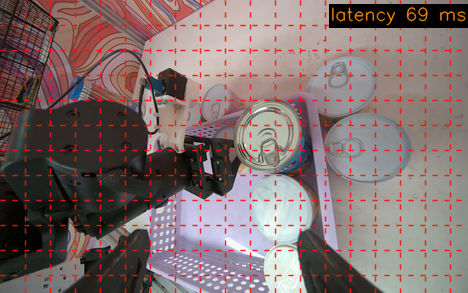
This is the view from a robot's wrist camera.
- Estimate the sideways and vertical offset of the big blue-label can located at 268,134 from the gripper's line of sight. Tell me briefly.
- Approximately 5.1 cm to the right and 0.8 cm up.
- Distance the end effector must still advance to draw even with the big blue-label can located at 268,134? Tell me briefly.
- Roughly 12.8 cm.
